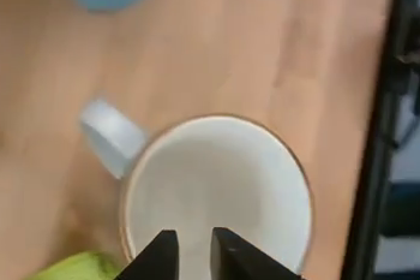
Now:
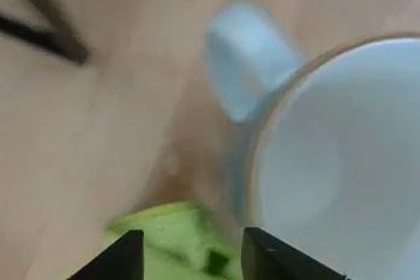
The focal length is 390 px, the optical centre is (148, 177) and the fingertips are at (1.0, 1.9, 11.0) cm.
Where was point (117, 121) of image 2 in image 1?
[17, 192]
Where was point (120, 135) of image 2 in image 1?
[22, 202]
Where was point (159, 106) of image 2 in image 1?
[52, 175]
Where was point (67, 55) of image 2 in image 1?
out of view
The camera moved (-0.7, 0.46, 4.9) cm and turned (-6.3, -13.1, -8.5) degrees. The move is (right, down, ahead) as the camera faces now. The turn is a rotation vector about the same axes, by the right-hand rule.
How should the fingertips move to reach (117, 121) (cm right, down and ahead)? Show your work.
Match in image 1: (17, 192)
Lens distortion: small
Without the rotation = (17, 192) rotated by (6.3, 13.1, 8.5) degrees = (113, 137)
Parallax in y = 137 − 121 = 16 px
Pixels from centre = 137 − 177 = -40 px
Depth = (focal length × move down − pixels from centre × move ahead) ÷ parallax = (390 × 0.46 − (-40) × 4.9) ÷ 16 = (179.4 − (-196)) ÷ 16 = 375.4 ÷ 16 = 23.5 cm
Right of the camera = (x − centre x) × depth ÷ focal length = (117 − 148) × 23.5 ÷ 390 = -1.9 cm
Down from the camera = (y − centre y) × depth ÷ focal length = (121 − 177) × 23.5 ÷ 390 = -3.4 cm
From the fingertips = (right, down, depth) − fingertips = (-1.9, -3.4, 23.5) − (1.0, 1.9, 11.0) = (-2.9, -5.3, 12.5) cm
Between the fingers? no
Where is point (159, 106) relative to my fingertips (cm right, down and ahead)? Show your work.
Match in image 1: (52, 175)
Lens distortion: small
Without the rotation = (52, 175) rotated by (6.3, 13.1, 8.5) degrees = (147, 125)
Parallax in y = 125 − 106 = 19 px
Pixels from centre = 125 − 177 = -52 px
Depth = (focal length × move down − pixels from centre × move ahead) ÷ parallax = (390 × 0.46 − (-52) × 4.9) ÷ 19 = (179.4 − (-254.8)) ÷ 19 = 434.2 ÷ 19 = 22.9 cm
Right of the camera = (x − centre x) × depth ÷ focal length = (159 − 148) × 22.9 ÷ 390 = 0.6 cm
Down from the camera = (y − centre y) × depth ÷ focal length = (106 − 177) × 22.9 ÷ 390 = -4.2 cm
From the fingertips = (right, down, depth) − fingertips = (0.6, -4.2, 22.9) − (1.0, 1.9, 11.0) = (-0.4, -6.1, 11.9) cm
Between the fingers? no
